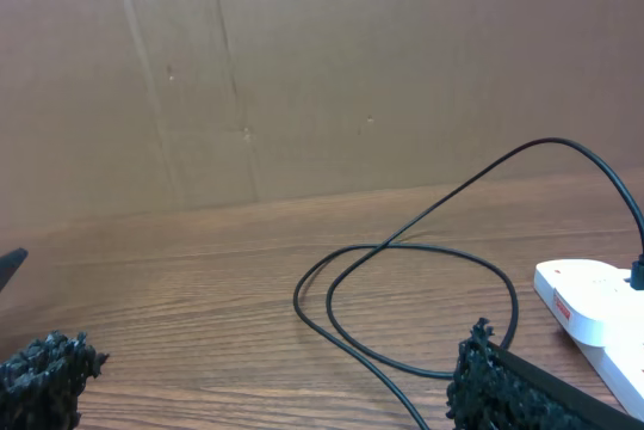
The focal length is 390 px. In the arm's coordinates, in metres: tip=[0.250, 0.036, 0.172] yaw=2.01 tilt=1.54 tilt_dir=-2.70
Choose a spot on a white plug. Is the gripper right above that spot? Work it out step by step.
White plug: pixel (606, 312)
Spot straight below the gripper: below the image
Gap right in the image: about 0.197 m
Gap up in the image: about 0.128 m
Image right, in the arm's axes = (cos(yaw), sin(yaw)) = (cos(2.01), sin(2.01)) = (-0.425, 0.905)
Image up, in the arm's axes = (-sin(yaw), cos(yaw)) = (-0.905, -0.425)
Move = gap right * image right + gap up * image up = 0.197 * (-0.425, 0.905) + 0.128 * (-0.905, -0.425) = (-0.200, 0.124) m
Goal = tip + move = (0.250, 0.036) + (-0.200, 0.124) = (0.050, 0.160) m
Distance to move = sqrt((-0.200)^2 + 0.124^2) = 0.235 m
Lined up (within 0.02 m)? 0.235 >= 0.02, so no
